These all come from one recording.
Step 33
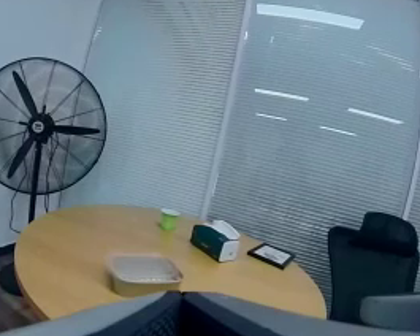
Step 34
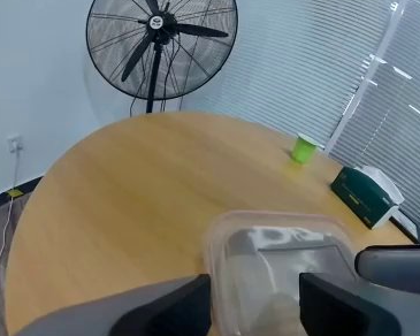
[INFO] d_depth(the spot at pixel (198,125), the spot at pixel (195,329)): 17.7 in
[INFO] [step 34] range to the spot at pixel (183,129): 17.7 in
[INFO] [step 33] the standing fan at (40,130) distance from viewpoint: 41.8 in
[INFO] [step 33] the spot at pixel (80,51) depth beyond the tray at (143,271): 37.7 in
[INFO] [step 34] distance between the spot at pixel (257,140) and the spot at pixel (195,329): 21.0 in
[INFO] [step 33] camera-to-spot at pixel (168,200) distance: 54.4 in
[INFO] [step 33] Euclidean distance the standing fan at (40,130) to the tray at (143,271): 39.8 in
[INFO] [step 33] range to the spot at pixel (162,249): 29.0 in
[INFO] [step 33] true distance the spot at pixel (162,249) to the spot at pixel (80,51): 60.7 in
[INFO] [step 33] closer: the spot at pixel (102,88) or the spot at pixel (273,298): the spot at pixel (273,298)
